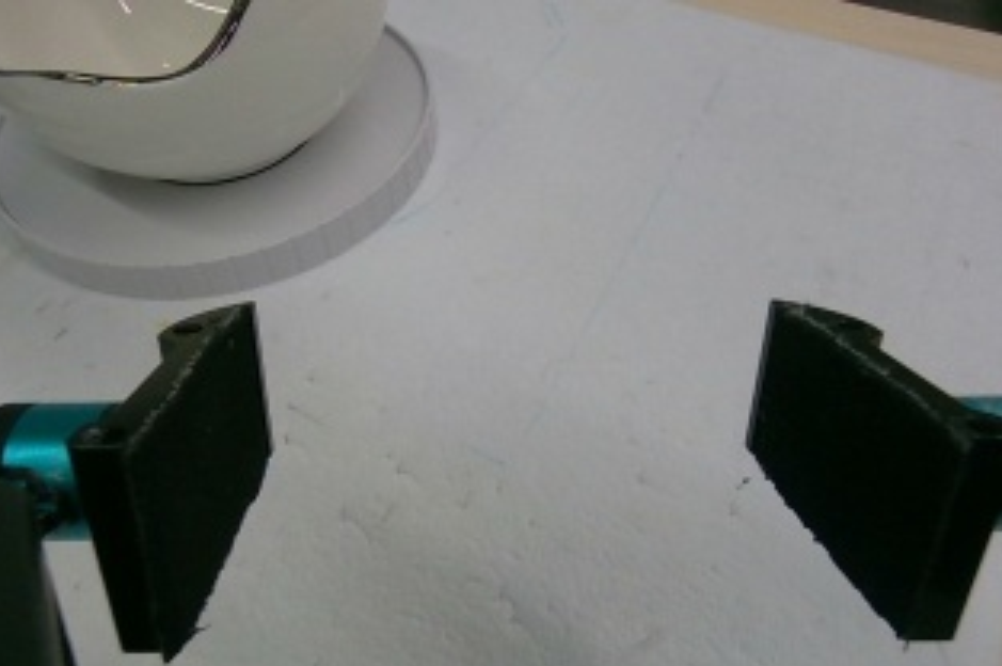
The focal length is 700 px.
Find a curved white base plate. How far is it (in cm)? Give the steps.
Pixel: (132, 235)
Edges: (17, 229), (435, 132)
Size in the image = √((435 − 17)² + (229 − 132)²) = 429 px
True size ≈ 14.9 cm
Depth = focal length × true size / size in the image = 700 × 14.9 / 429 = 24.3 cm
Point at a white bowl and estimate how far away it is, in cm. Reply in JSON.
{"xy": [168, 88], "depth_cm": 18.0}
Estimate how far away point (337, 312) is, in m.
0.223
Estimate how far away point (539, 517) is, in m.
0.180
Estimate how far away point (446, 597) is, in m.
0.169
